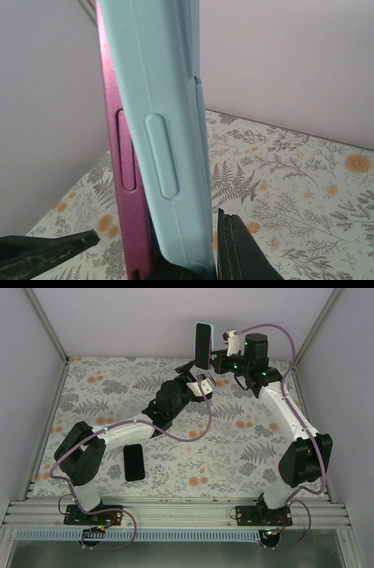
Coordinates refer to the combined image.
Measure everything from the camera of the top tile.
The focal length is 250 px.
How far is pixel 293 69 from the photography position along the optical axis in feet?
1.321

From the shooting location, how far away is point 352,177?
0.395 metres

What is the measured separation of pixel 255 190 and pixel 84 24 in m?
0.611

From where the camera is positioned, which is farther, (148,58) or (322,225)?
(322,225)

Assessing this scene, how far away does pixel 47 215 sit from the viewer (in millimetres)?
686

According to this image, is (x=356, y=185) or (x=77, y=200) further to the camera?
(x=77, y=200)

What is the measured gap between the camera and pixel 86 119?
75.5cm

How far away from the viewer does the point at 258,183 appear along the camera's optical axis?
469mm

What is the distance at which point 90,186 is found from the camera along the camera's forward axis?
68.9 cm

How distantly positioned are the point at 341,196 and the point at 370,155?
0.096m

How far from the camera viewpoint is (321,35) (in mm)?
329

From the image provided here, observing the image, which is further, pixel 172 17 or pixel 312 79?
pixel 312 79

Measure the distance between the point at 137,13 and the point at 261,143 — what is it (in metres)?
0.518

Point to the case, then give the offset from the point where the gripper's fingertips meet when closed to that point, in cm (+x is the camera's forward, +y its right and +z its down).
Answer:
(171,116), offset (-4.9, -1.2, -3.9)

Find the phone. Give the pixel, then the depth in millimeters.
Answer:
(120,152), 53 millimeters

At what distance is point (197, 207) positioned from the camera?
0.052m

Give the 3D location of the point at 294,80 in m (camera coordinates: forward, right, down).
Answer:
(0.420, 0.187, -0.102)

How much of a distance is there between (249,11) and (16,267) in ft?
1.326

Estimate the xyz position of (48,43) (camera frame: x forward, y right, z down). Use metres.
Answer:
(0.647, -0.341, -0.239)
